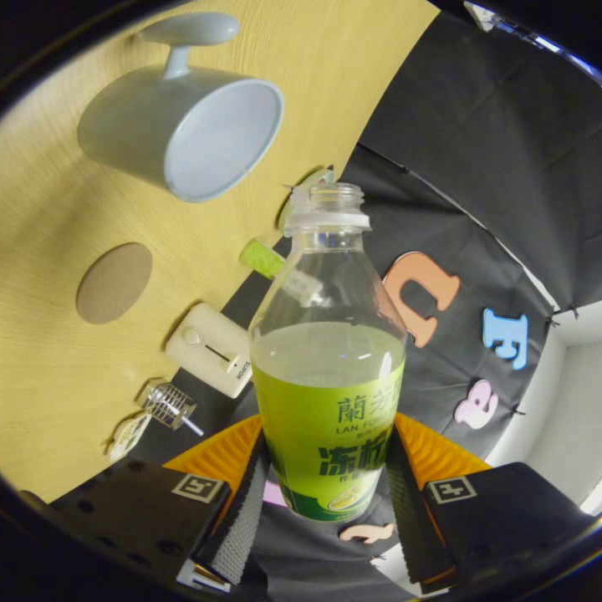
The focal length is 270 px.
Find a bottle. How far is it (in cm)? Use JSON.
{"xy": [329, 369], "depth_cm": 8.3}
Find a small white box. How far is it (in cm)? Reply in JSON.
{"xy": [211, 349], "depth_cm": 43.0}
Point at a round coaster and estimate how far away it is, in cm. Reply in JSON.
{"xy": [115, 282], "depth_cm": 25.4}
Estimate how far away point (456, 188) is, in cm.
86.3
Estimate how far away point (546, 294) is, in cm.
112.0
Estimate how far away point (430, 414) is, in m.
0.891
